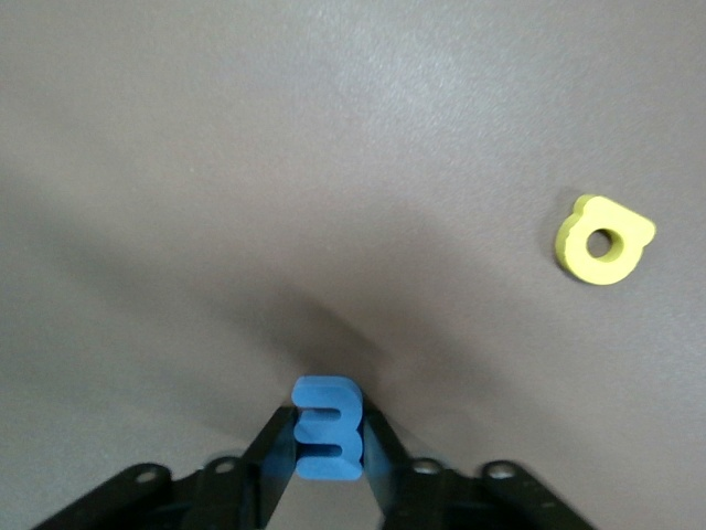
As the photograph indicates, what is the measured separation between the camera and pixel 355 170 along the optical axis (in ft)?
0.443

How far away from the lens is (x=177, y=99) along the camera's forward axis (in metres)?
0.133

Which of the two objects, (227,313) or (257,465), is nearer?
(257,465)

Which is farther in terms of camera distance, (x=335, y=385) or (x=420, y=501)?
(x=335, y=385)

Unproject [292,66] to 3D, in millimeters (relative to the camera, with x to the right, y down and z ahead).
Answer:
(-19, -62, 130)

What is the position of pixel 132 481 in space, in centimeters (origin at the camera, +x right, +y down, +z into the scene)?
(-5.7, 5.4, 10.8)

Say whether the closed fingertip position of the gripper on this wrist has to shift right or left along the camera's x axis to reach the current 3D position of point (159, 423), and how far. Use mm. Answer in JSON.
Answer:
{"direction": "left", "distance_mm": 62}

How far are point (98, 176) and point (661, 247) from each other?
184mm

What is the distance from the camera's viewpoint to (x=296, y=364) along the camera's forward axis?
0.488 feet

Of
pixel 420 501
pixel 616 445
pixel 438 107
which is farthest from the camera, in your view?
pixel 616 445

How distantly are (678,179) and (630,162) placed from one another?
0.053 ft

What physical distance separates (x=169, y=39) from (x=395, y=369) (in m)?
0.128

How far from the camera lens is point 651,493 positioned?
15.4 cm

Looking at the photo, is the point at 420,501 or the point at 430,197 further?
the point at 430,197

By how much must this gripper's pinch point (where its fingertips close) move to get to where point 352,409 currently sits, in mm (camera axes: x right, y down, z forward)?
(9, -16, -22)

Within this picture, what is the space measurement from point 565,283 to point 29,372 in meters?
0.190

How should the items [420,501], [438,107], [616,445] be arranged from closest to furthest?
[420,501]
[438,107]
[616,445]

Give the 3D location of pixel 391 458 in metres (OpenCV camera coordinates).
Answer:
(0.010, 0.053, 0.120)

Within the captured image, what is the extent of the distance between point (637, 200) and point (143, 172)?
0.158 metres

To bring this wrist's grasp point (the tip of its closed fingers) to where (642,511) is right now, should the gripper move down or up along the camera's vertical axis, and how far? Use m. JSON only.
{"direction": "down", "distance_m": 0.026}

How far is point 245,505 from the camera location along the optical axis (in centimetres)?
9.7

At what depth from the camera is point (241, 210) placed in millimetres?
139

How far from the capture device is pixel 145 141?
13.6cm

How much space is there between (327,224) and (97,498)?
9.5 centimetres

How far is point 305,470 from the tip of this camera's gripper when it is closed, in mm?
22

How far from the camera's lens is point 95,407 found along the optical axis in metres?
0.155

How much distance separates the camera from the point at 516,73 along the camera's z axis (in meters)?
0.128
